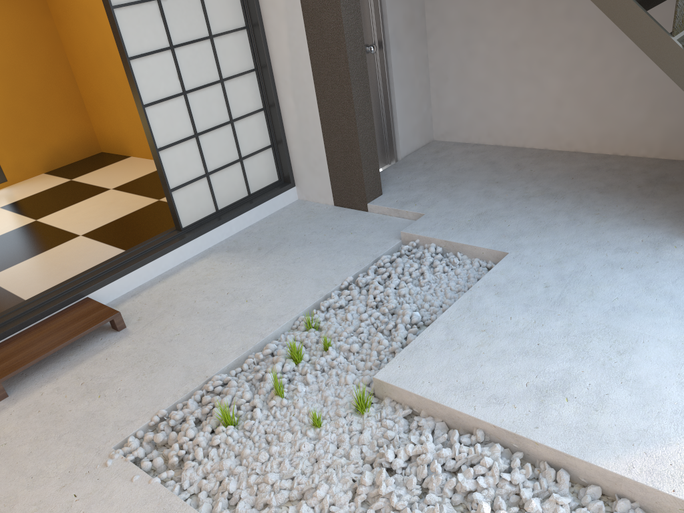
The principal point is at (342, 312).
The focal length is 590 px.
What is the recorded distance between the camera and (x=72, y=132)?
5.80 metres

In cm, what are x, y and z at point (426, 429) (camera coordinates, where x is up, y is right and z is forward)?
(-44, 32, 222)

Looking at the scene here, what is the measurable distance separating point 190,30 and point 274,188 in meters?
1.18

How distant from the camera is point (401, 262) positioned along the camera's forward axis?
3314 mm

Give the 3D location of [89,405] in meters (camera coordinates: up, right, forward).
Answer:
(-0.42, -1.13, 2.64)

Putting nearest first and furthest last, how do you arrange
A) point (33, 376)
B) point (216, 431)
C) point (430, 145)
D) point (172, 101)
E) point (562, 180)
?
1. point (216, 431)
2. point (33, 376)
3. point (172, 101)
4. point (562, 180)
5. point (430, 145)

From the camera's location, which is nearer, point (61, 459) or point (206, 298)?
point (61, 459)

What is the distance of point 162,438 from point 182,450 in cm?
15

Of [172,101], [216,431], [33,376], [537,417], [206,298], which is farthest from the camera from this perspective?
[172,101]

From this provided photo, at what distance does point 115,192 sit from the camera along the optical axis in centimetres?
484

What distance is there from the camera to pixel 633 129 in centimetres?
393

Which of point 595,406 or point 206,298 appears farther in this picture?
point 206,298

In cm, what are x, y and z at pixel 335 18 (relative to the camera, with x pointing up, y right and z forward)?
(171, -4, 343)

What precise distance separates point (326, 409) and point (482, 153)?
2885 mm

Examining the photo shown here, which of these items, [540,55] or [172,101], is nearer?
[172,101]

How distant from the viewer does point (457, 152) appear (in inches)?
182

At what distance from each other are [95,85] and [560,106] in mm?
4131

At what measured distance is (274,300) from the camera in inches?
126

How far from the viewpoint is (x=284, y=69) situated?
3888 mm

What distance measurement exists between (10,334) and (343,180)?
88.0 inches

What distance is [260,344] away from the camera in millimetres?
2878

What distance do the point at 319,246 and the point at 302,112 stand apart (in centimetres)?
99

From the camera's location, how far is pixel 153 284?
3576 mm
